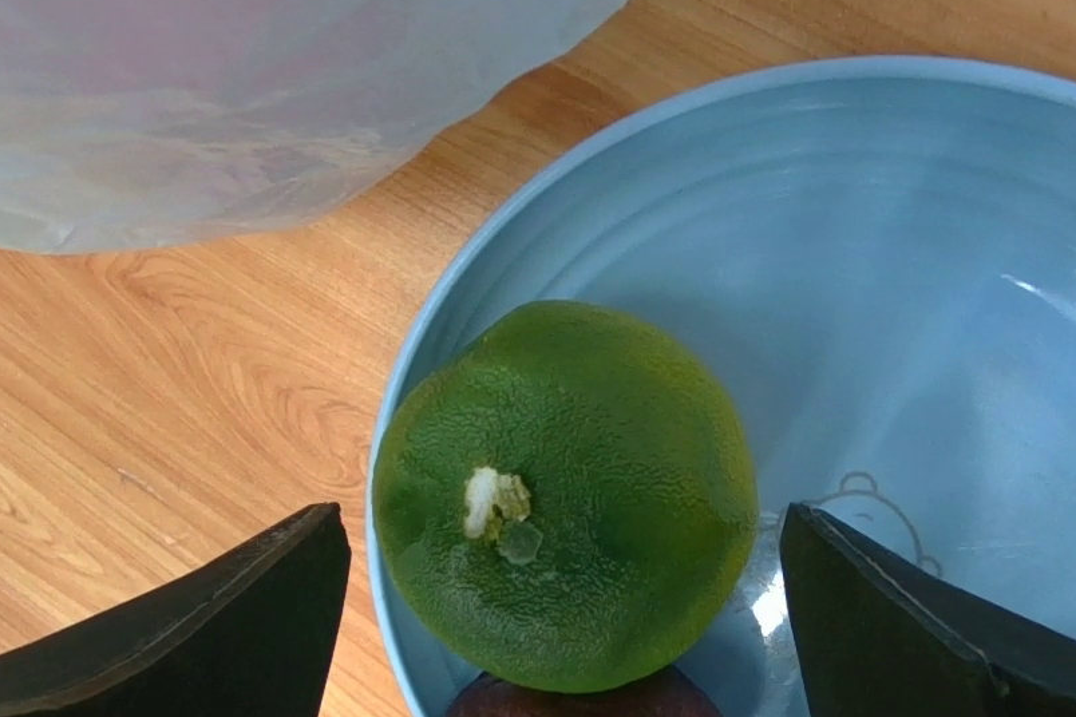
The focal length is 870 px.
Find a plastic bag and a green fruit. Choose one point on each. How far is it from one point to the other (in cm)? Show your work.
Plastic bag: at (323, 56), depth ≈ 19.7 cm
Green fruit: at (566, 504), depth ≈ 14.2 cm
Difference across the image ≈ 11.2 cm
Depth difference = 19.7 - 14.2 = 5.5 cm
Straight-line distance = √(difference across the image² + depth difference²) = √(11.2² + 5.5²) = 12.5 cm
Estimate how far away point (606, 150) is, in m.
0.16
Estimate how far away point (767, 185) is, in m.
0.17
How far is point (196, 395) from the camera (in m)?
0.23
